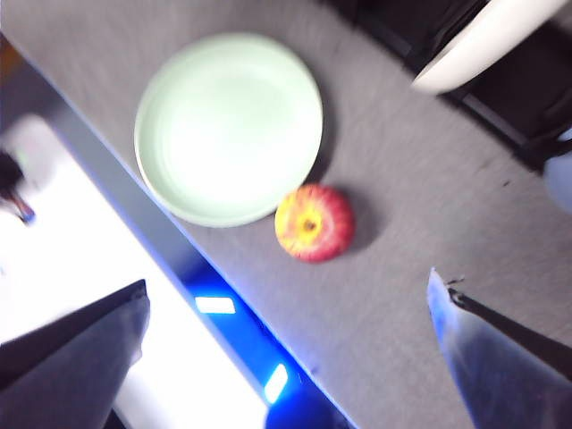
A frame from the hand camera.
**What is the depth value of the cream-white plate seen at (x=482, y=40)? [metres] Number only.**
0.248

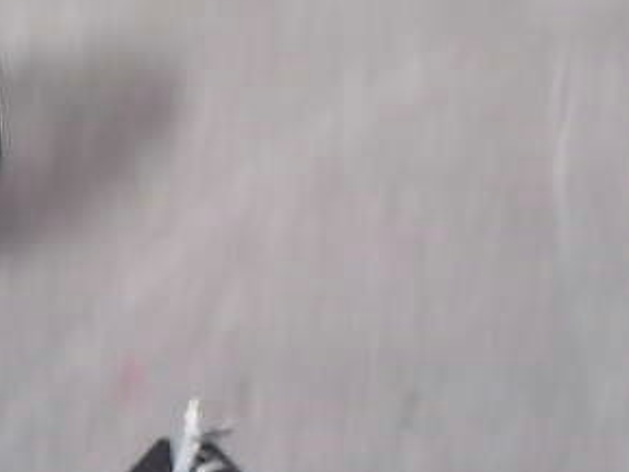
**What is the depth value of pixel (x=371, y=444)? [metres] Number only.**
0.299

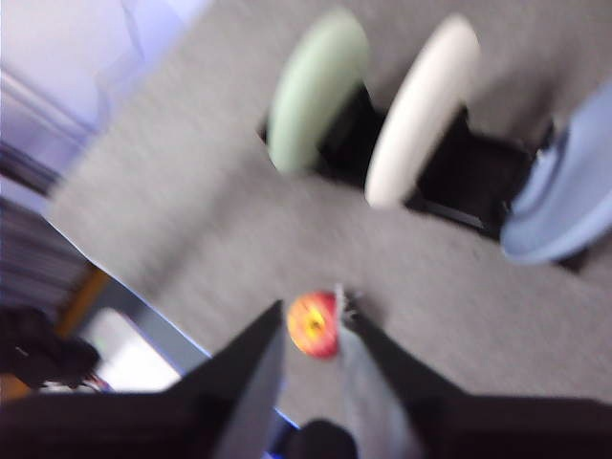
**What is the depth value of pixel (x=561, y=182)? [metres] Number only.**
0.426

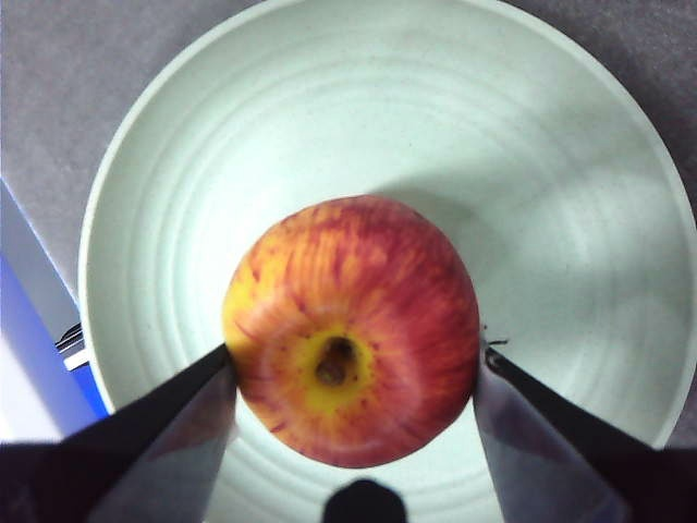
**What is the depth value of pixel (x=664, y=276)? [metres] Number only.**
0.152

